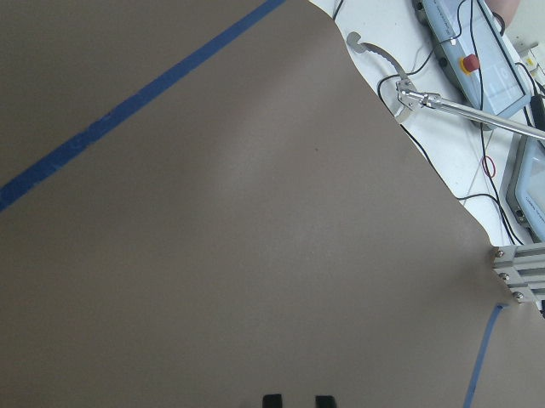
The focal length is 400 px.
Answer this for the image: pixel (507,146) closer to the camera than pixel (351,205)? no
Say the depth of pixel (392,244). Measure in inches. approx. 14.7 inches
Looking at this photo, is pixel (523,352) or pixel (134,180) farther from where the picture was taken? pixel (523,352)
